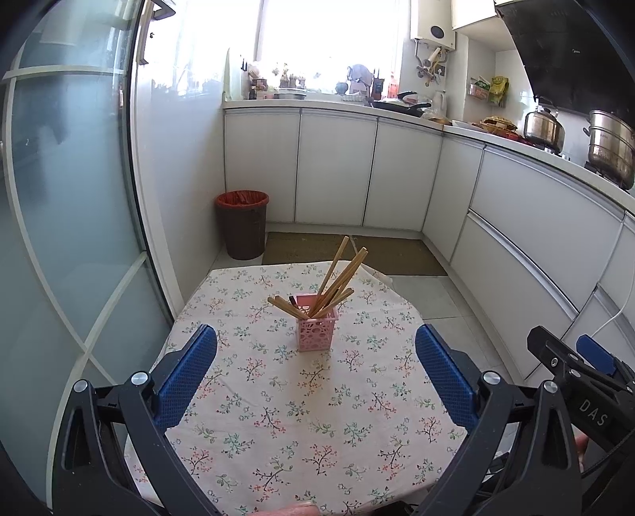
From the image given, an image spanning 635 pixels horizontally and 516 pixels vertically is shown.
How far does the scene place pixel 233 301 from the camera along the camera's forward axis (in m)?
0.590

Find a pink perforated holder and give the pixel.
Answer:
(316, 332)

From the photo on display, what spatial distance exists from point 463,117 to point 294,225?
54.61 inches

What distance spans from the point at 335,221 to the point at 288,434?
1.221 metres

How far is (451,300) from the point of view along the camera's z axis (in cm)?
104.8

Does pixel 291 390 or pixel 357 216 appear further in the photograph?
pixel 357 216

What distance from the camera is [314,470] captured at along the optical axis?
275 millimetres

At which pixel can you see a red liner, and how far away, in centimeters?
[243, 198], 123.0 centimeters

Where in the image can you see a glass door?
(60, 238)

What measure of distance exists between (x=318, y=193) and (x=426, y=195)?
0.649 meters

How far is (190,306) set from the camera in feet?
1.824

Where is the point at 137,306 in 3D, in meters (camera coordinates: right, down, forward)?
(-0.359, 0.092, 0.385)

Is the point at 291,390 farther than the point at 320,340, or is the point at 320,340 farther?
the point at 320,340

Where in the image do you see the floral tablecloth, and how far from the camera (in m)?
(278, 417), 0.355 m

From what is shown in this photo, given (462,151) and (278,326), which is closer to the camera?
(278,326)

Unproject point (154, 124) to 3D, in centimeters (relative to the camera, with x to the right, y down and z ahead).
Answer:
(-46.0, -38.2, 49.7)

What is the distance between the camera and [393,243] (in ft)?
4.803

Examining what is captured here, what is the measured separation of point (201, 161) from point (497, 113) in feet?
6.134

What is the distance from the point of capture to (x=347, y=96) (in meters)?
1.411

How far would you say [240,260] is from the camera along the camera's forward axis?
3.970 feet

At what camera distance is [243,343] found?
48.5 cm
